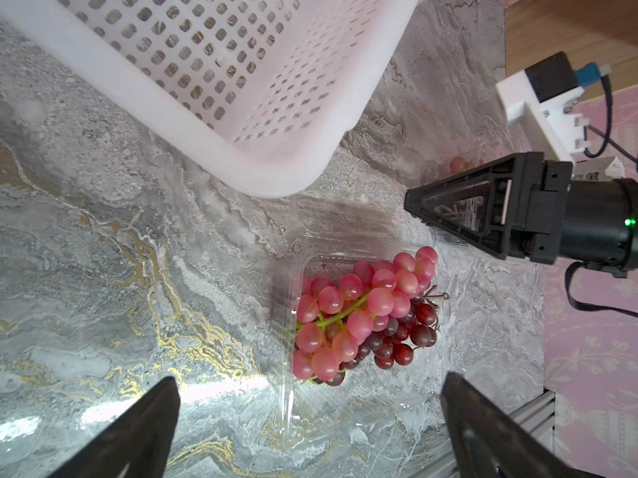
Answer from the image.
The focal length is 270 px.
- Depth of the spot at pixel x=602, y=337 from the viewer? Give it in centimetres. Roughly is fine.
= 59
- Estimate the camera's range to the spot at pixel x=333, y=217. Give it in centimetres. Roughly is fine.
= 27
- Determine the distance from the spot at pixel x=134, y=334 to the spot at pixel x=333, y=217. Give it in centimetres. Roughly is fine.
= 18
- Which is farther out, the spot at pixel x=597, y=413 or the spot at pixel x=346, y=389?
= spot at pixel x=597, y=413
- What is the depth value of the spot at pixel x=407, y=442? Give it in centimetres. Roughly is fine.
= 34
- Report the depth value at the spot at pixel x=134, y=334. Give it in centimetres. Roughly is fine.
= 17
- How far back from the lens is the spot at pixel x=450, y=157? Give it in centimetres. Roughly is fine.
= 39
